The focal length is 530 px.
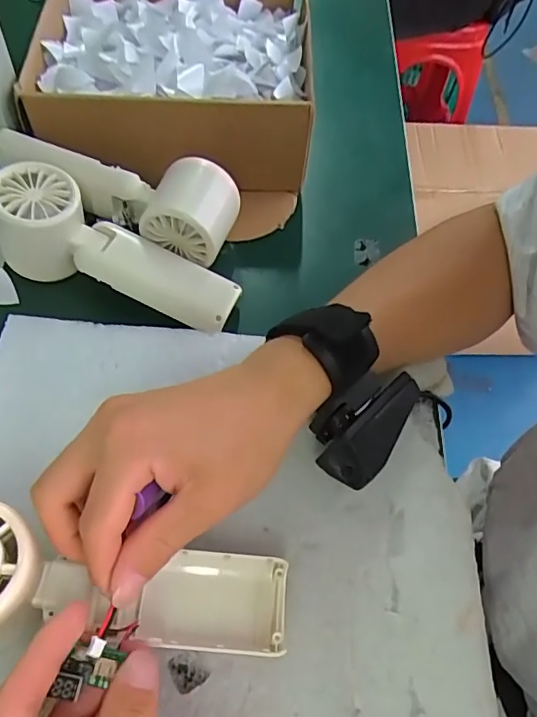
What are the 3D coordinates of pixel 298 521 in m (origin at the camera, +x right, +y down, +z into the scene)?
(0.016, 0.088, 0.279)

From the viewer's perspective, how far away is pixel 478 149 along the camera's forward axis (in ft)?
4.175

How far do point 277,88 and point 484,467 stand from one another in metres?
0.371

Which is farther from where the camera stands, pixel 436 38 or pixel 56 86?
pixel 436 38

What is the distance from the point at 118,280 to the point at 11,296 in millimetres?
79

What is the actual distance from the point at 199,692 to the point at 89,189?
316 mm

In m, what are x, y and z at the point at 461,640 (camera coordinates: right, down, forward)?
(0.095, 0.139, 0.251)

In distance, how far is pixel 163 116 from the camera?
1.207ft

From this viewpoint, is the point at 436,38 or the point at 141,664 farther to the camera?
the point at 436,38

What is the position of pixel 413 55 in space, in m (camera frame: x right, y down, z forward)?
(0.353, -0.735, 1.369)

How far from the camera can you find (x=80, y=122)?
373mm

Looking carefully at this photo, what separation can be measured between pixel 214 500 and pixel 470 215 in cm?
25.2

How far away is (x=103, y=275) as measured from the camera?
0.337m

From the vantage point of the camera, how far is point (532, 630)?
26.5 centimetres

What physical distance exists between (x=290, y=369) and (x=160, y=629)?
133 millimetres

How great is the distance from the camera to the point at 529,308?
323mm

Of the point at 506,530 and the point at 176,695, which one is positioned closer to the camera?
the point at 176,695

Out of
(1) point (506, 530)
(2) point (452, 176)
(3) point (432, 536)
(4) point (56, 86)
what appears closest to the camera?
(3) point (432, 536)

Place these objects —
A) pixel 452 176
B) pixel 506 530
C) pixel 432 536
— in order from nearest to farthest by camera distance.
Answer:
pixel 432 536
pixel 506 530
pixel 452 176

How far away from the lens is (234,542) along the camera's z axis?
0.269 m

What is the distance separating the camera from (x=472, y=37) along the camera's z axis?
1.348 metres

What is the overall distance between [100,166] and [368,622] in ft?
1.056

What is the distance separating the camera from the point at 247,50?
0.455 metres
